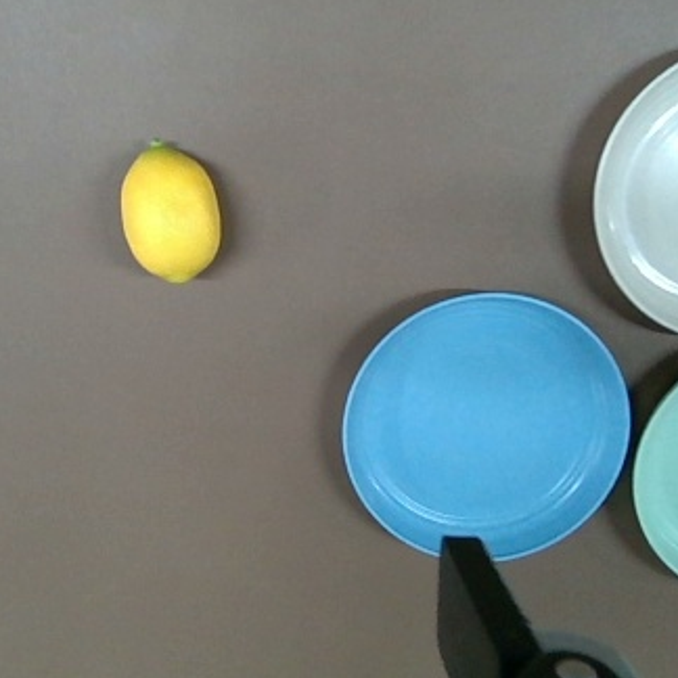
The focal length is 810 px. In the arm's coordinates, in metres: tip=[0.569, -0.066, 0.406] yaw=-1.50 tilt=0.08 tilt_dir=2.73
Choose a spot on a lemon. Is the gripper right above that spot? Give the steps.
Lemon: pixel (170, 206)
Spot straight below the gripper: (260, 263)
Gap right in the picture ≈ -0.053 m
Gap up in the picture ≈ 0.047 m
Picture right, in the arm's axes = (cos(yaw), sin(yaw)) = (cos(-1.50), sin(-1.50)) = (0.071, -0.997)
Picture up, in the arm's axes = (-sin(yaw), cos(yaw)) = (0.997, 0.071)
Move = gap right × picture right + gap up × picture up = -0.053 × (0.071, -0.997) + 0.047 × (0.997, 0.071) = (0.043, 0.056) m
Goal = tip + move = (0.569, -0.066) + (0.043, 0.056) = (0.612, -0.010) m
Length of the move = √(0.043² + 0.056²) = 0.071 m
Lined up (within 0.02 m)? 0.071 ≥ 0.02, so no
